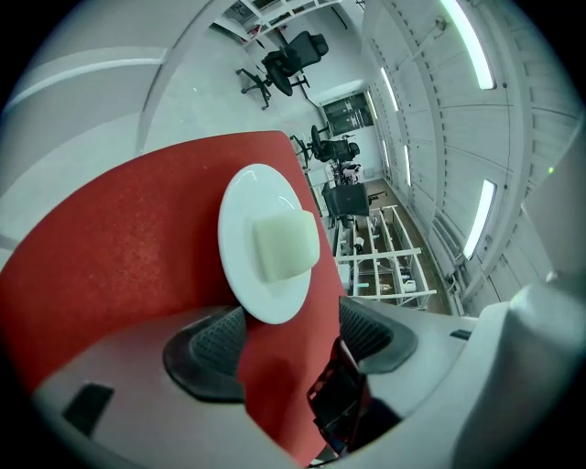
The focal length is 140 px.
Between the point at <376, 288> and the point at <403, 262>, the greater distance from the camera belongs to the point at <403, 262>.
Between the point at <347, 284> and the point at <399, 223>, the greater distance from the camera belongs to the point at <399, 223>.
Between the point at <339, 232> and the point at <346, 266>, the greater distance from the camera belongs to the point at <339, 232>.
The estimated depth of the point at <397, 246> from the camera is 3.10 m.
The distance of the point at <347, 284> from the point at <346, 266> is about 0.41 m.
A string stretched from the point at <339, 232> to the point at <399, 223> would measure 1.68 m.
